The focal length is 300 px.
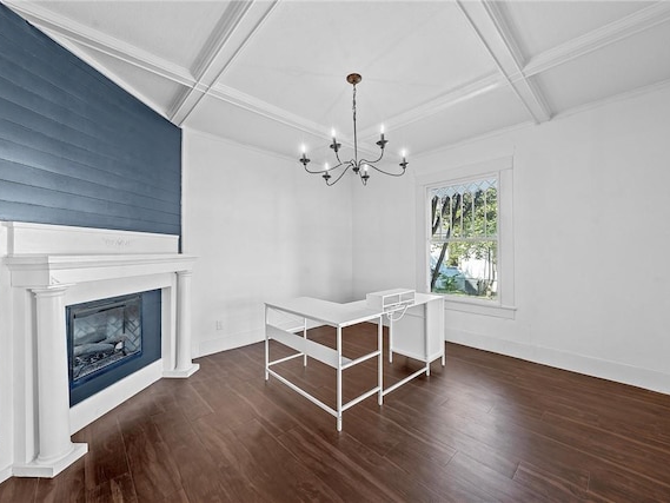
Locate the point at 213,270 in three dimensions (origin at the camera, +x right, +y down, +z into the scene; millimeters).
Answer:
(-1473, 231, 3664)

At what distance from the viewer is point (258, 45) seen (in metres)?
2.09

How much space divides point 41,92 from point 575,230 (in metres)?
4.51

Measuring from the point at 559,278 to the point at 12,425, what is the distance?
178 inches

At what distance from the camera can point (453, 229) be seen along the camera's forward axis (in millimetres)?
4018

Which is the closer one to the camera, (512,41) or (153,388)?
(512,41)

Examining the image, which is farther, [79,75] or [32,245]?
[79,75]

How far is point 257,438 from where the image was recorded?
2.03 meters

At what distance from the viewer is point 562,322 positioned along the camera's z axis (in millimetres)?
3053

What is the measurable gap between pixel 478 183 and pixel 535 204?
73 centimetres

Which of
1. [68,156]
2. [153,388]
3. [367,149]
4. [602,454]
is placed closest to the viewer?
[602,454]

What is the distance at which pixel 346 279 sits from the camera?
530 cm

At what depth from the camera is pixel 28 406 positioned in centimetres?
180

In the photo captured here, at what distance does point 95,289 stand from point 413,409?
262cm

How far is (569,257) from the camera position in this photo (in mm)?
3005

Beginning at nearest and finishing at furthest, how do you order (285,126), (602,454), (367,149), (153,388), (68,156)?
(602,454) < (68,156) < (153,388) < (285,126) < (367,149)

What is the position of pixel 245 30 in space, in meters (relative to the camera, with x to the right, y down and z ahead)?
(-0.56, -1.40, 1.89)

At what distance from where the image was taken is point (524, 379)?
2803 millimetres

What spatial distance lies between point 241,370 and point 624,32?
161 inches

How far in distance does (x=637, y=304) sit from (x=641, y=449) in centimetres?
138

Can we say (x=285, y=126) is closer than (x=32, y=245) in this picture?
No

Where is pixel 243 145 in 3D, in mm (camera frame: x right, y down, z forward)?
(-1194, -1388, 3918)

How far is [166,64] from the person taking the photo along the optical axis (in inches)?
89.8
